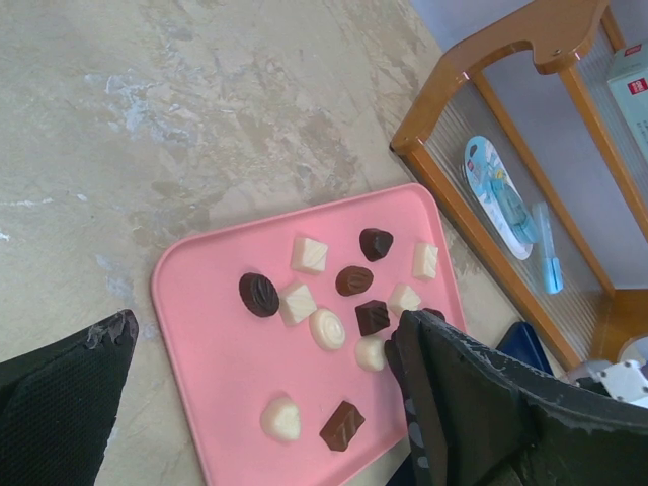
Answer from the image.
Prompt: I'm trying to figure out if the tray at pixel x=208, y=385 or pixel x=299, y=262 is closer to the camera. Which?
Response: The tray at pixel x=208, y=385.

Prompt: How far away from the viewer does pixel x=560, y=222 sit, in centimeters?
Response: Looks like 62.9 cm.

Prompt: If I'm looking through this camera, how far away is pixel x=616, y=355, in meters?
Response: Roughly 0.649 m from the viewpoint.

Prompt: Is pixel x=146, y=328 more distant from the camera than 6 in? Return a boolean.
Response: True

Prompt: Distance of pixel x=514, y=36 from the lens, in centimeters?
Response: It's roughly 41.4 cm from the lens.

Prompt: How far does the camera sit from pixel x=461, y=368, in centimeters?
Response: Looks like 11.0 cm.

